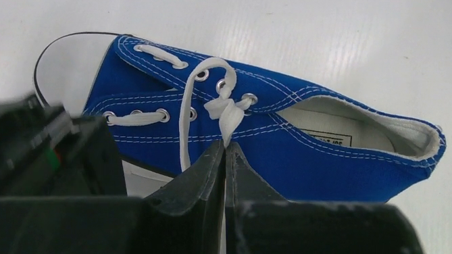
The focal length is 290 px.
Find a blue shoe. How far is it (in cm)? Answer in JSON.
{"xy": [331, 150], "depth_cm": 16.3}
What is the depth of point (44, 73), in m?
0.192
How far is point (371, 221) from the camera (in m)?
0.032
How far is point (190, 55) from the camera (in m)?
0.184
